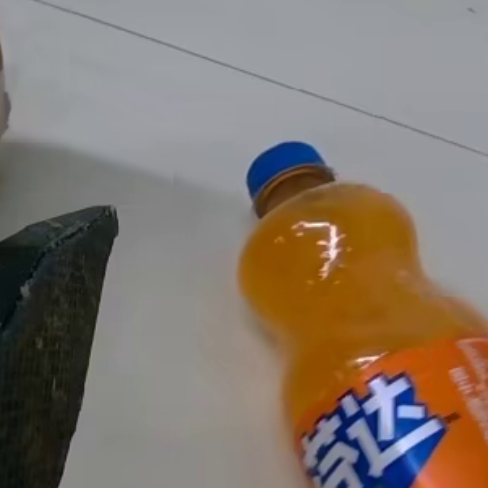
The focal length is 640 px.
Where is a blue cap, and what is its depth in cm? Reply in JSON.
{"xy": [282, 158], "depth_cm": 22.6}
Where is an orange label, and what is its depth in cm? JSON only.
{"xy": [441, 430], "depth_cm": 14.2}
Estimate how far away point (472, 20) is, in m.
0.409
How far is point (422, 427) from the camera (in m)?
0.144
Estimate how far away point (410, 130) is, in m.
0.310
